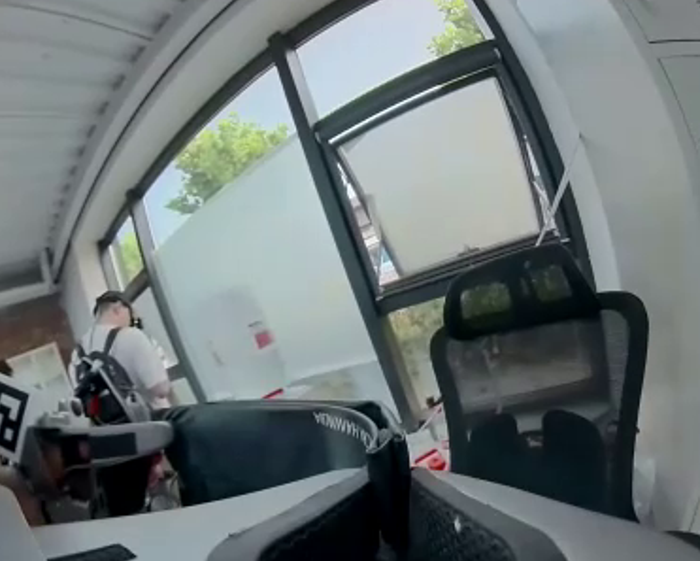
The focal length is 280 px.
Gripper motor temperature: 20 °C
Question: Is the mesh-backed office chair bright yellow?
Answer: No, it's black.

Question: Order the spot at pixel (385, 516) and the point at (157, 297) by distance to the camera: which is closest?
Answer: The spot at pixel (385, 516).

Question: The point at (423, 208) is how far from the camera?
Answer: About 1328 millimeters from the camera.

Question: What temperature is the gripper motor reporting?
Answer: 20 °C

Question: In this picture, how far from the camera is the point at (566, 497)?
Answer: The point at (566, 497) sits about 369 millimeters away.

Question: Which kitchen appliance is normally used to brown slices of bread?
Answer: A toaster.

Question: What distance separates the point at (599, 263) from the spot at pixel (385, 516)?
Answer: ~1067 millimeters

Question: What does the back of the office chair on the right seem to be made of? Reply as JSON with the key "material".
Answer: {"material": "mesh"}

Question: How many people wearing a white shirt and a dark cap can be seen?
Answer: Just one.

